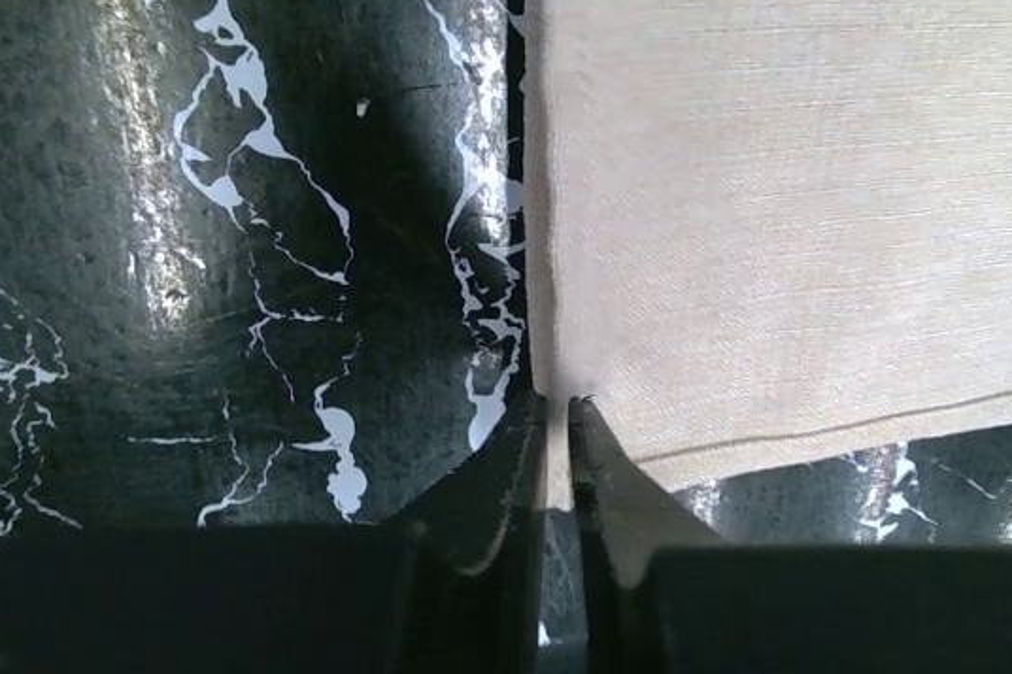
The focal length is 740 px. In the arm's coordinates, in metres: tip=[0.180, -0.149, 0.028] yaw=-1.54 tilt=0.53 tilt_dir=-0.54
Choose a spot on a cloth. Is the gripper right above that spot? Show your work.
Cloth: at (852, 193)
Going straight down, the gripper lands at: (538, 373)
Error right in the picture ≈ 0.074 m
Error up in the picture ≈ 0.037 m
Picture right, in the arm's axes = (cos(yaw), sin(yaw)) = (cos(-1.54), sin(-1.54)) = (0.031, -1.000)
Picture up, in the arm's axes = (-sin(yaw), cos(yaw)) = (1.000, 0.031)
Move = error right × picture right + error up × picture up = 0.074 × (0.031, -1.000) + 0.037 × (1.000, 0.031) = (0.039, -0.073) m
Target = tip + move = (0.180, -0.149) + (0.039, -0.073) = (0.219, -0.222) m
Length of the move = √(0.039² + (-0.073)²) = 0.083 m
Lined up (within 0.02 m)? 0.083 ≥ 0.02, so no
